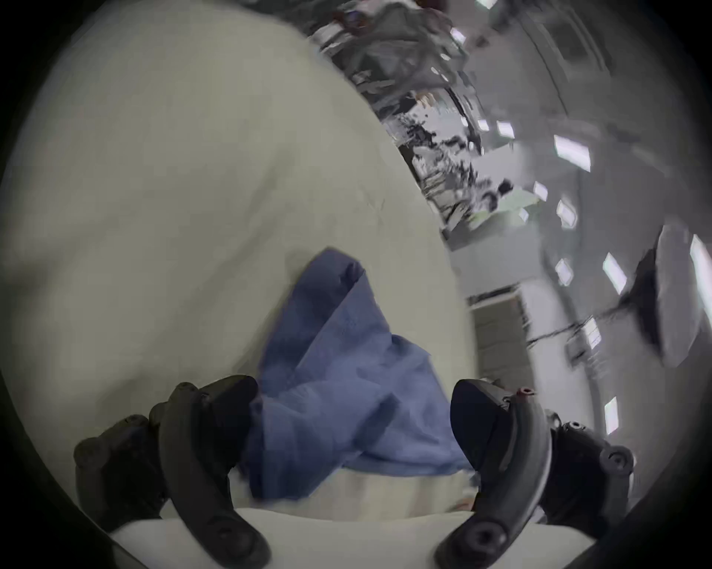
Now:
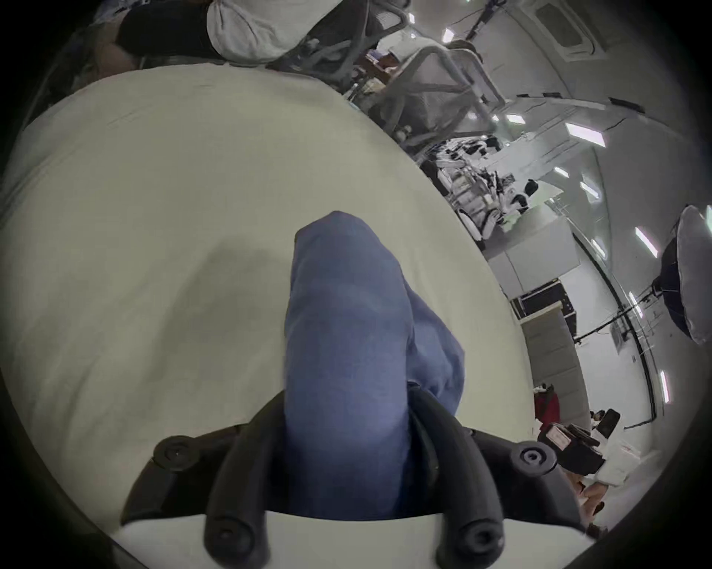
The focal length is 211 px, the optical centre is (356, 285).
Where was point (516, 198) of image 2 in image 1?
[488, 194]
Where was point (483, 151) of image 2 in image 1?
[462, 145]
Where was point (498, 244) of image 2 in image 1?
[462, 240]
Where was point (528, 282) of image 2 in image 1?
[485, 284]
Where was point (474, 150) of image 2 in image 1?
[453, 143]
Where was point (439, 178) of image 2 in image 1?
[414, 164]
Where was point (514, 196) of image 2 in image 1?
[486, 192]
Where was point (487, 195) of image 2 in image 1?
[460, 189]
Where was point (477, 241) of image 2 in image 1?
[441, 230]
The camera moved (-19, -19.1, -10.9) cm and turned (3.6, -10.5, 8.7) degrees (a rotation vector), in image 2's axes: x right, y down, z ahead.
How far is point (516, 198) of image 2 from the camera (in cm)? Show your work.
Same point in image 1: (488, 194)
Lens distortion: too large to triangulate
Depth ≈ 218.8 cm
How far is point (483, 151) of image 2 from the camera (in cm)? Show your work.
Same point in image 1: (462, 145)
Lens distortion: too large to triangulate
Depth ≈ 253.5 cm
